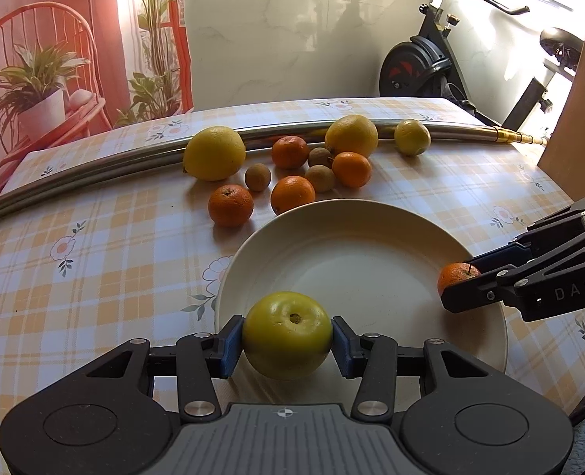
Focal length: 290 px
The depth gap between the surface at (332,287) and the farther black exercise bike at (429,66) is 31 inches.
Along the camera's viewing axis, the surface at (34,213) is 10 inches out.
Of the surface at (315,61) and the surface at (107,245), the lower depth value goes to the surface at (107,245).
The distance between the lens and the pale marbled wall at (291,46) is 48 inches.
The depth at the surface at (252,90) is 52 inches.
